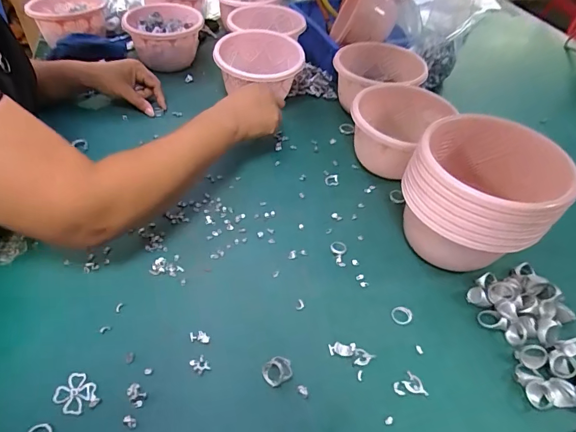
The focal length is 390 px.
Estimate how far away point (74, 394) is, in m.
0.37
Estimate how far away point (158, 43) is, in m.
0.72
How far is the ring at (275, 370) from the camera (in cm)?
38.3
